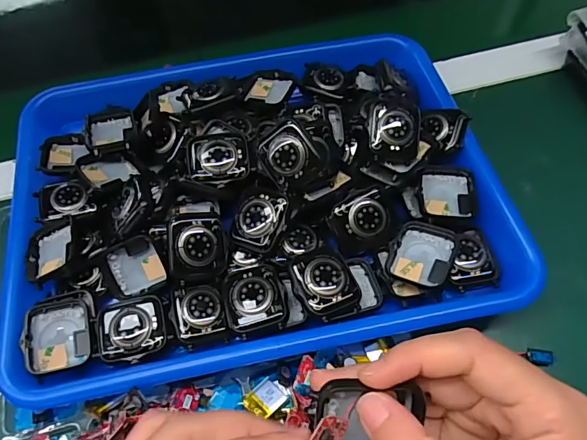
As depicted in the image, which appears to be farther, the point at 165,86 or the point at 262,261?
the point at 165,86

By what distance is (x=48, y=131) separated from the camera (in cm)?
33.6

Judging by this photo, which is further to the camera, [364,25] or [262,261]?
[364,25]

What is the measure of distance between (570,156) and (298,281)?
273 mm

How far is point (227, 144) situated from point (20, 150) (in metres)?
0.161

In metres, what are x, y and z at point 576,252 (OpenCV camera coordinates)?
(0.220, 0.025, 0.361)

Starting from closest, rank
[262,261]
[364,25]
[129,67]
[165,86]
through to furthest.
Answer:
[262,261] → [165,86] → [129,67] → [364,25]

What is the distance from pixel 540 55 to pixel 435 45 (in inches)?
64.35

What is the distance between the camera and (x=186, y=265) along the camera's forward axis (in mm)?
267

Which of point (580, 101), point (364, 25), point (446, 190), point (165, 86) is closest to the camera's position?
point (446, 190)

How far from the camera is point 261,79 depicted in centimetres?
35.5

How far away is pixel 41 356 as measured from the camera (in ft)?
0.815

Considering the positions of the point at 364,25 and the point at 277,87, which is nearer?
the point at 277,87

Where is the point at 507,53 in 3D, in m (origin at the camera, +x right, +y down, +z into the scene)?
(0.188, -0.146, 0.403)

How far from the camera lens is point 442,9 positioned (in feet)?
5.917

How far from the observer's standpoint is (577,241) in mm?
364

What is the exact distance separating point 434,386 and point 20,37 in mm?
2079

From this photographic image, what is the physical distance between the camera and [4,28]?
1.645 m

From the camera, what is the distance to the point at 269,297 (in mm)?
262

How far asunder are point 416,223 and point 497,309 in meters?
0.069

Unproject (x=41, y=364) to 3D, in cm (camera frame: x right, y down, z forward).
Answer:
(-14.6, 8.4, 24.5)

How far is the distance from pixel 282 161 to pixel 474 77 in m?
0.230

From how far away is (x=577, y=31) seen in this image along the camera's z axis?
385 mm
